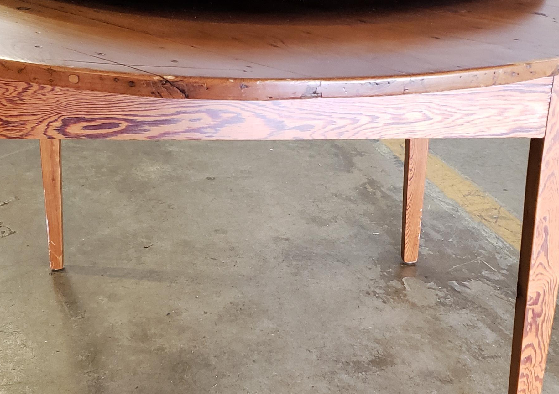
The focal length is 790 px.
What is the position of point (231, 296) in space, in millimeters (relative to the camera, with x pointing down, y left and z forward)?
(270, 131, 2154)

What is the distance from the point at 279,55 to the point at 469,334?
124 cm

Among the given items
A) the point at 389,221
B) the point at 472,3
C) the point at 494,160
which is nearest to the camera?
the point at 472,3

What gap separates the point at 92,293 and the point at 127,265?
16 cm

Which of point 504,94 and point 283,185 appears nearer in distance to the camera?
point 504,94

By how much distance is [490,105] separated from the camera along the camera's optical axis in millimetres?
1188

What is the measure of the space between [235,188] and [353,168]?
48 cm

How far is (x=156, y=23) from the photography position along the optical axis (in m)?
1.18

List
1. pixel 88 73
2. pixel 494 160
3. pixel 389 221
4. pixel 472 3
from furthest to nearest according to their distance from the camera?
pixel 494 160 > pixel 389 221 > pixel 472 3 > pixel 88 73

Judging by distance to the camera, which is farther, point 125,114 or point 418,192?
point 418,192

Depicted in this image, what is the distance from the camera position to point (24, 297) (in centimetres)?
210

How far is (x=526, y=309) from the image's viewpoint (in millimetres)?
1402

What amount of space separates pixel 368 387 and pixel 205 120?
0.97m

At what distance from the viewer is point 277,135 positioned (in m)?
1.12

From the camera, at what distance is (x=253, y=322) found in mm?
2054

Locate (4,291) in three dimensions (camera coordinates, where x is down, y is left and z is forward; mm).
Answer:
(256, 746, 2119)

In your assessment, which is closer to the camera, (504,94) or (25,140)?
(504,94)

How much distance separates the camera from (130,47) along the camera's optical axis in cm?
105

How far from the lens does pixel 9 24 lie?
43.7 inches

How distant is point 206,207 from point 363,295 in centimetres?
67

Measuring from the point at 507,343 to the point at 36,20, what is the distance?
1.43m

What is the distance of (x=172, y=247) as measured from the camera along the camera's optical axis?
237 cm

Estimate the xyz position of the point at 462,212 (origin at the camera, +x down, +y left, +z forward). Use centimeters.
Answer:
(5, -61, 266)
